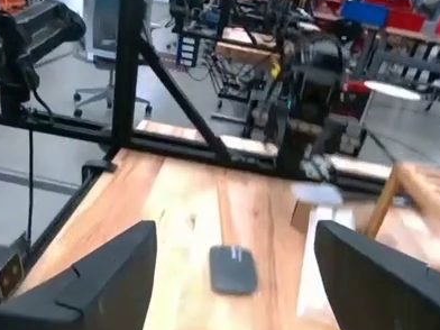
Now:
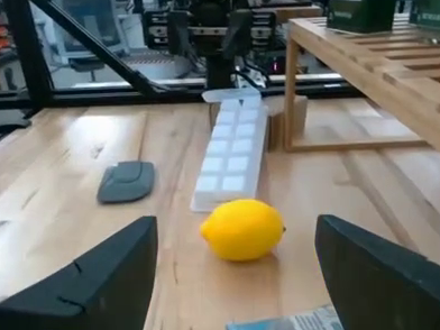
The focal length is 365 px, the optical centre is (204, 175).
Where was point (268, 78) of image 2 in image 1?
[332, 164]
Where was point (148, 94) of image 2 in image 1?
[223, 159]
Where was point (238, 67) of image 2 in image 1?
[307, 153]
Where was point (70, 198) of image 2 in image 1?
[185, 277]
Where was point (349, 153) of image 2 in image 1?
hidden
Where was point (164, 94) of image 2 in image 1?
[239, 163]
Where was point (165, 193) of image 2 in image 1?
[269, 290]
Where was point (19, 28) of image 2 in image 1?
[124, 77]
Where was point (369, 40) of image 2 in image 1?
out of view
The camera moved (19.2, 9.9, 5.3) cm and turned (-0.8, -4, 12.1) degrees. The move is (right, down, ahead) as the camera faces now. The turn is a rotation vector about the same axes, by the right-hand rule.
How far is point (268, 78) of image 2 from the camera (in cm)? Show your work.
Same point in image 1: (332, 164)
Lens distortion: small
Without the rotation = (332, 164) rotated by (0.8, 4, -12.1) degrees = (355, 128)
Parallax in x = 355 - 268 = 87 px
Pixels from centre = 355 - 204 = 151 px
Depth = (focal length × move right - pixels from centre × move ahead) / parallax = (365 × 19.2 - 151 × 5.3) / 87 = (7008 - 800.3) / 87 = 6207.7 / 87 = 71.4 cm
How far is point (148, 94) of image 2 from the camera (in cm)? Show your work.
Same point in image 1: (223, 159)
Lens distortion: small
Without the rotation = (223, 159) rotated by (0.8, 4, -12.1) degrees = (244, 147)
Parallax in x = 244 - 148 = 96 px
Pixels from centre = 244 - 204 = 40 px
Depth = (focal length × move right - pixels from centre × move ahead) / parallax = (365 × 19.2 - 40 × 5.3) / 96 = (7008 - 212) / 96 = 6796 / 96 = 70.8 cm
